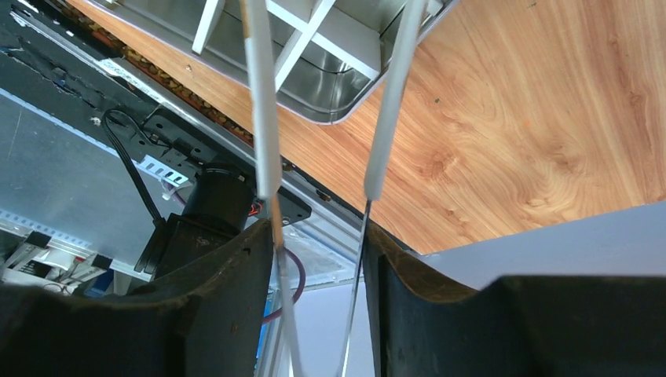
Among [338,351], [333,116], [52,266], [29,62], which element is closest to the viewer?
[333,116]

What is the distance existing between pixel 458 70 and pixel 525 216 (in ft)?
0.689

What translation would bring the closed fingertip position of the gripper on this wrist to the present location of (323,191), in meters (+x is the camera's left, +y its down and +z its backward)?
(0.001, -0.013, -0.253)

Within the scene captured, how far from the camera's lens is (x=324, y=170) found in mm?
342

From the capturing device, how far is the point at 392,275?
8.4 cm

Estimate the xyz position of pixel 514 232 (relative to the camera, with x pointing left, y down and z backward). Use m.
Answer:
(-0.216, 0.054, -0.391)

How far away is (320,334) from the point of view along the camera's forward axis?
588 millimetres

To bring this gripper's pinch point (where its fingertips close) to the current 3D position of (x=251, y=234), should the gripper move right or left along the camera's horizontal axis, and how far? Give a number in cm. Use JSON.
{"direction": "left", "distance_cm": 2.3}

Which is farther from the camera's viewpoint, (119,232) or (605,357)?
(119,232)

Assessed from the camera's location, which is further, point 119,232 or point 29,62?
point 119,232

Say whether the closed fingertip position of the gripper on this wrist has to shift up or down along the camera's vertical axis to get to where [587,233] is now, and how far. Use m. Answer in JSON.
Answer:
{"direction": "down", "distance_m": 0.034}

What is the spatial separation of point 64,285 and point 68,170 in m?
0.541

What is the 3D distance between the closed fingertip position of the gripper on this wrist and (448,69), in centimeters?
15.5

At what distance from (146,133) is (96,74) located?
66 millimetres

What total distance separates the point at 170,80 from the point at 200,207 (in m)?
0.117

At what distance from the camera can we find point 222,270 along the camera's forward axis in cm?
8.9

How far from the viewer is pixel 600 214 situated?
0.343 metres

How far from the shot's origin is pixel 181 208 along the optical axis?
441 mm

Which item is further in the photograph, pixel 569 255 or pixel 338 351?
pixel 338 351

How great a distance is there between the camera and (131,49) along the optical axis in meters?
0.273

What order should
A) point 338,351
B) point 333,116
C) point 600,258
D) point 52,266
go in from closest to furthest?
point 333,116 → point 600,258 → point 338,351 → point 52,266

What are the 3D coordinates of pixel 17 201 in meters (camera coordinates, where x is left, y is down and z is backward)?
(0.467, 0.022, -0.500)

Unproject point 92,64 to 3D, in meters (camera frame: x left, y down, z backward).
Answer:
(0.195, -0.100, -0.274)

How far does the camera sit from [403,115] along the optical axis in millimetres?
269

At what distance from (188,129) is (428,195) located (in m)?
0.246

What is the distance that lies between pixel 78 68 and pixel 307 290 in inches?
20.20

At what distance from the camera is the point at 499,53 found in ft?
0.712
